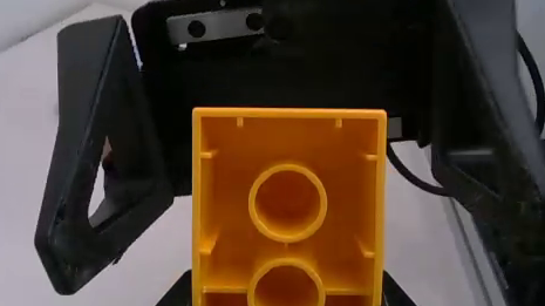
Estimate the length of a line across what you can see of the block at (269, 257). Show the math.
True size ≈ 3.0 cm
Edge pixels: (192, 257), (382, 259)
Apparent size = √((382 - 192)² + (259 - 257)²) = 190 px
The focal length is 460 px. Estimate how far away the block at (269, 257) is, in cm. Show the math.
Depth = focal length · true size / apparent size = 460 · 3.0 / 190 = 7.3 cm
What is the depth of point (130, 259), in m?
0.413
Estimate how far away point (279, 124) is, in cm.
7.9
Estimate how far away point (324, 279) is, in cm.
7.6
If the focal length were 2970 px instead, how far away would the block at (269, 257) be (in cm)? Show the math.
Depth = focal length · true size / apparent size = 2970 · 3.0 / 190 = 46.9 cm
